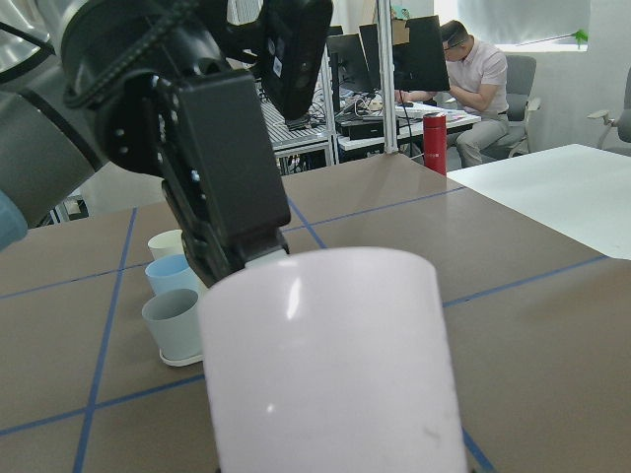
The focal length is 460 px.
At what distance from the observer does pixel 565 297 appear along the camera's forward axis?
25.83 inches

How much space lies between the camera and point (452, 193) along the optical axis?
106.8 centimetres

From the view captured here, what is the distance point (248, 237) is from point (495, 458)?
39.7 centimetres

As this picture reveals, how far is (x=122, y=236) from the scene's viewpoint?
3.613ft

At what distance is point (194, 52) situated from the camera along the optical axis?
200 mm

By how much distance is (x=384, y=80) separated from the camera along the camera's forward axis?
1320mm

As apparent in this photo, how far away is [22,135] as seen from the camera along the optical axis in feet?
0.953

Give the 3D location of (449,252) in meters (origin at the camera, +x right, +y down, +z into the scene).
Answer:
(0.238, 0.032, 0.818)

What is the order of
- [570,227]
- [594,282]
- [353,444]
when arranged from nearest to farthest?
[353,444] < [594,282] < [570,227]

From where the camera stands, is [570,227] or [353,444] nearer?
[353,444]

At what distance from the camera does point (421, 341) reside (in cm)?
13.0

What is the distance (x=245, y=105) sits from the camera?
163 millimetres

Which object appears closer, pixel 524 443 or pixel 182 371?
pixel 524 443

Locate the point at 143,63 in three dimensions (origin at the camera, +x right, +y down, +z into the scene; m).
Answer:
(-0.075, -0.074, 0.196)

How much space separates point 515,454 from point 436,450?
0.388 m

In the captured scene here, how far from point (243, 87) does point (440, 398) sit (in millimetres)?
121

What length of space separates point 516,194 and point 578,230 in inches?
9.94

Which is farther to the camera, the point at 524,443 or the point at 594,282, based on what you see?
the point at 594,282

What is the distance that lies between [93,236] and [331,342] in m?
1.158

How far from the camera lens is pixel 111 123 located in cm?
21.0

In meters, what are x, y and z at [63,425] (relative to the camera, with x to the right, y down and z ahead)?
(-0.311, 0.234, 0.558)

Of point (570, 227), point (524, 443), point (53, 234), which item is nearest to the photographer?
point (524, 443)

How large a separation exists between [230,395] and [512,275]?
683 millimetres
